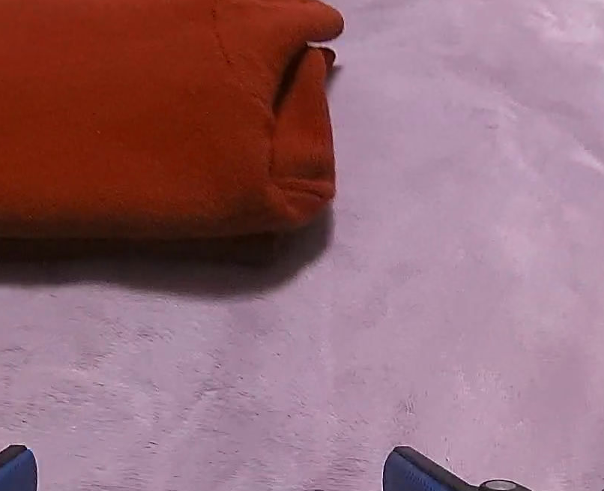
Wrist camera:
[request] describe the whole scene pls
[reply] A folded piece of reddish-orange fabric sits at the upper left, cut off by the frame edge, on a soft pale pinkish-purple surface. The rest of the surface is clear apart from a shadow beneath the fabric. Two blue and black gripper tips show along the bottom edge.
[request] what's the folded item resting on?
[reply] It's resting on a soft, fuzzy-looking pale pinkish-purple surface.
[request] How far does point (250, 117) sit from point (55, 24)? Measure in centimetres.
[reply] 14.2 cm
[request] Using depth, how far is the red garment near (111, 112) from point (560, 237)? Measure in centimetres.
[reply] 20.9 cm
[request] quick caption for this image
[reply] A wrist camera view of a folded rust-colored cloth item on a plush light mauve surface, with gripper tips at the bottom.
